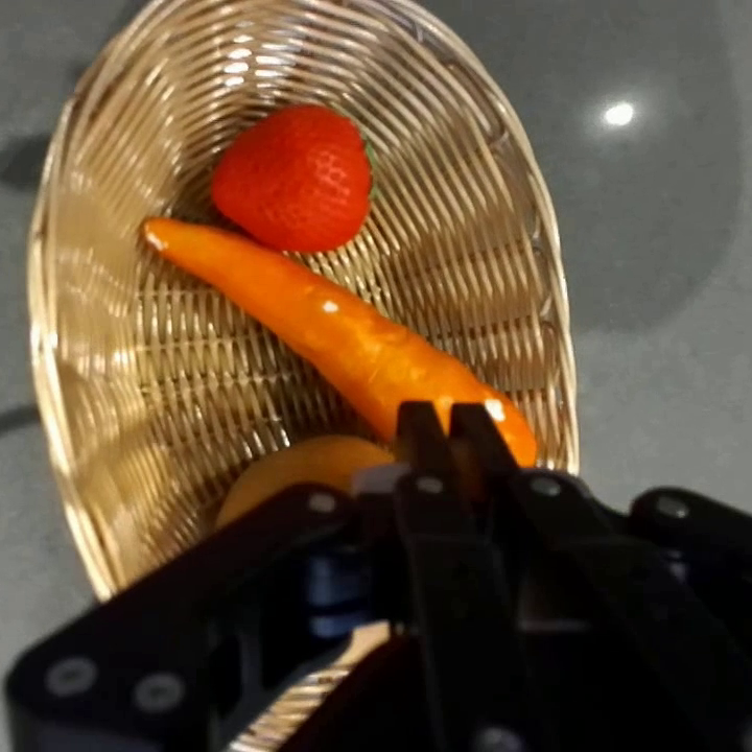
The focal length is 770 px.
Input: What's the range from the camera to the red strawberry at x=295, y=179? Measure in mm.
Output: 218 millimeters
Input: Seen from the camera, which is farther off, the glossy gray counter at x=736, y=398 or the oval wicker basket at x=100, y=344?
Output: the glossy gray counter
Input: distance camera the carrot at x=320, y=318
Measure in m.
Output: 0.232 meters
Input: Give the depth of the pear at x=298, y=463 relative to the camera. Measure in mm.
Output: 222 millimeters
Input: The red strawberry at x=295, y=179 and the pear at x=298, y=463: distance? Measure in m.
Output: 0.082 meters
